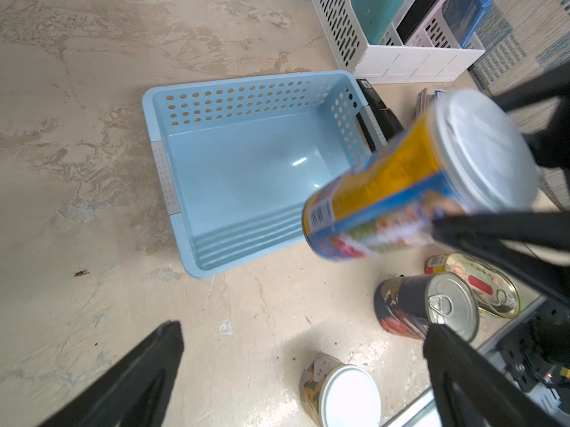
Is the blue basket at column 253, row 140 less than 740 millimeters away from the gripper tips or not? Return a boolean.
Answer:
True
